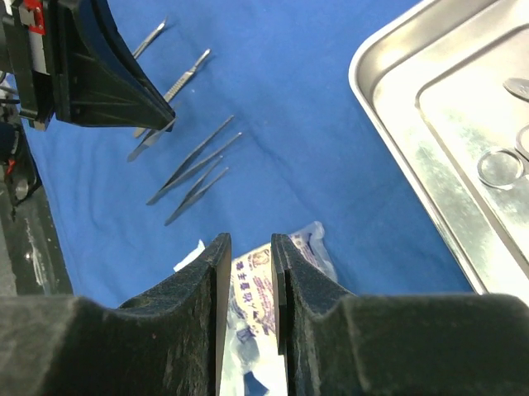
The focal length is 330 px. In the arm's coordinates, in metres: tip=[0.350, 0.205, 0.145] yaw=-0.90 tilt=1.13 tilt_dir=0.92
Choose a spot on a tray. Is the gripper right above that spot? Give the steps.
Tray: at (428, 74)
Where the gripper would land: (323, 247)
Gap right in the image: about 0.086 m
Gap up in the image: about 0.126 m
Image right, in the arm's axes = (cos(yaw), sin(yaw)) = (cos(-0.90), sin(-0.90)) = (0.622, -0.783)
Image up, in the arm's axes = (-sin(yaw), cos(yaw)) = (0.783, 0.622)
Move = gap right * image right + gap up * image up = 0.086 * (0.622, -0.783) + 0.126 * (0.783, 0.622) = (0.152, 0.011) m
Target = tip + move = (0.350, 0.205) + (0.152, 0.011) = (0.502, 0.216) m
Distance to move = sqrt(0.152^2 + 0.011^2) = 0.152 m
Lined up (within 0.02 m)? 0.152 >= 0.02, so no
